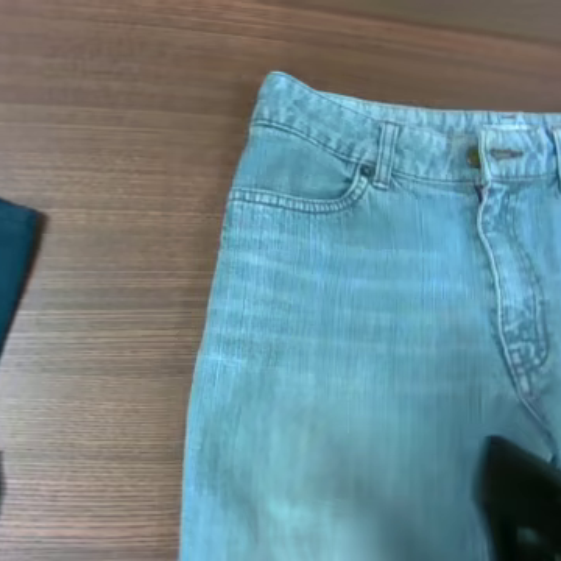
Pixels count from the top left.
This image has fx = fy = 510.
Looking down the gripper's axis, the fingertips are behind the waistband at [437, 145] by 307 mm.
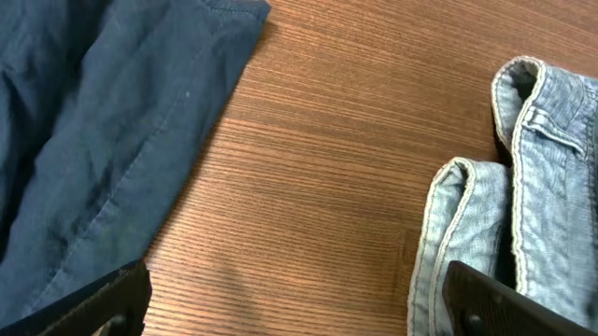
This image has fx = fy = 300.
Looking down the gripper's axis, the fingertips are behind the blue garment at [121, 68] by 90 mm.
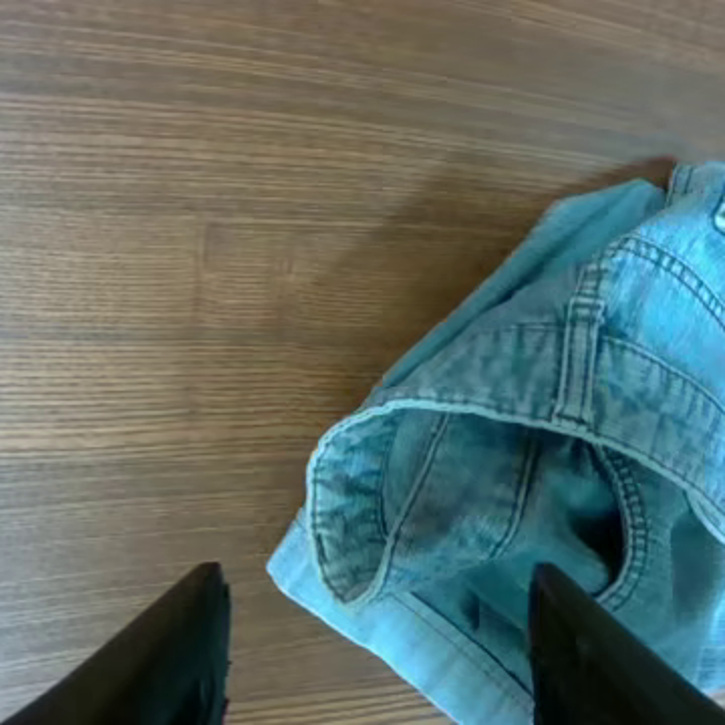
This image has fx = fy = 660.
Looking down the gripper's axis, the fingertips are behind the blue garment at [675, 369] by 147 mm.
